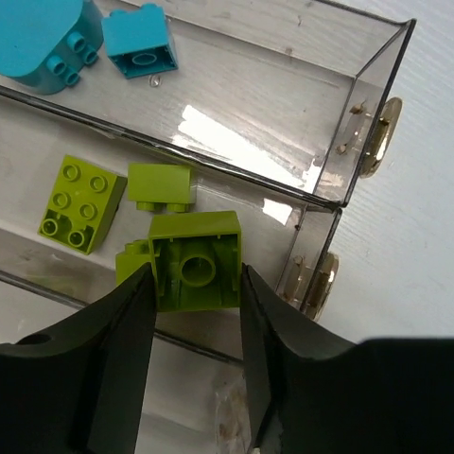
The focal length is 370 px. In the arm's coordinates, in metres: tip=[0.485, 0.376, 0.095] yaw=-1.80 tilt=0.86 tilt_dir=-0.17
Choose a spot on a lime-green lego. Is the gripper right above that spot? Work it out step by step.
Lime-green lego: at (196, 248)
Going straight down, the gripper lands at: (199, 273)
Error right in the picture ≈ -0.001 m
Error up in the picture ≈ 0.011 m
Picture right, in the arm's axes = (cos(yaw), sin(yaw)) = (cos(-1.80), sin(-1.80)) = (-0.227, -0.974)
Picture up, in the arm's axes = (-sin(yaw), cos(yaw)) = (0.974, -0.227)
Move = error right · picture right + error up · picture up = -0.001 · (-0.227, -0.974) + 0.011 · (0.974, -0.227) = (0.011, -0.002) m
New position = tip + move = (0.485, 0.376) + (0.011, -0.002) = (0.496, 0.374) m
Length of the move = √(0.011² + (-0.002)²) = 0.011 m
Lined up (within 0.02 m)? 0.011 < 0.02, so yes
